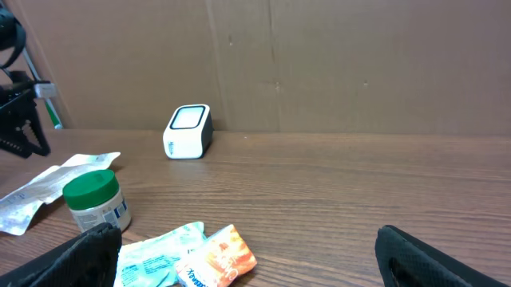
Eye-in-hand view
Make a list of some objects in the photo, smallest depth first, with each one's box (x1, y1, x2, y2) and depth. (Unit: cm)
orange snack packet: [175, 225, 257, 287], 27.7 cm
light green plastic packet: [114, 222, 206, 287], 28.9 cm
jar with green lid: [62, 170, 131, 232], 34.1 cm
white cube device: [163, 104, 213, 159], 55.8 cm

